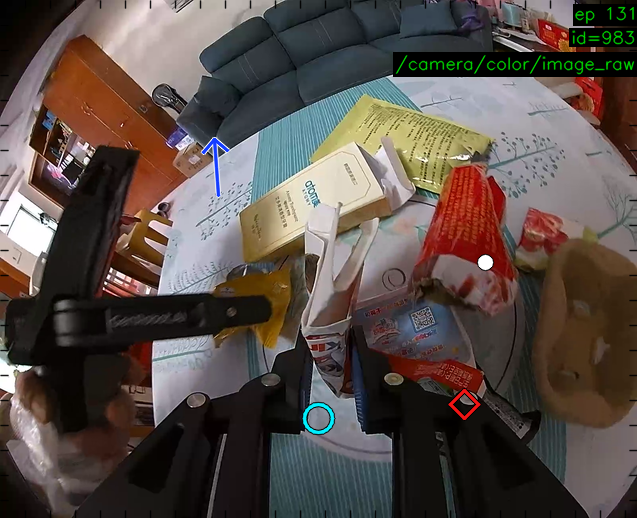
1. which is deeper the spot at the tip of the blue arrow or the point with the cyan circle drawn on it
the spot at the tip of the blue arrow
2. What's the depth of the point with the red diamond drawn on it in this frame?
0.062 metres
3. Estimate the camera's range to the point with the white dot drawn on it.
0.091 metres
